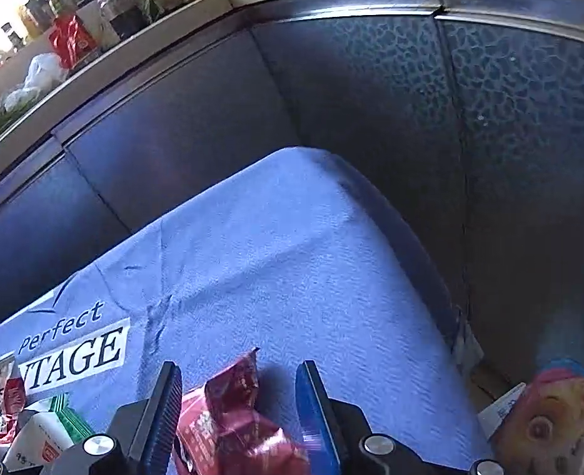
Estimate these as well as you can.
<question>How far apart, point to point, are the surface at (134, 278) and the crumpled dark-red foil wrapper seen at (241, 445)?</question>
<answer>6.1in</answer>
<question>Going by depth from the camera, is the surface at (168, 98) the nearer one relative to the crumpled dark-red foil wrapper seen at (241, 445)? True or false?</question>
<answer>false</answer>
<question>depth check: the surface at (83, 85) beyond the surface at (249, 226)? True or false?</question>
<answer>true</answer>
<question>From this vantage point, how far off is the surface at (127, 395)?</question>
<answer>6.7in</answer>
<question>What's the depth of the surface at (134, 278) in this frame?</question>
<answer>9.3in</answer>
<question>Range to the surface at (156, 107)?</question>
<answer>22.6in</answer>
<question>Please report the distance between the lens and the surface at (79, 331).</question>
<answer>8.9in</answer>
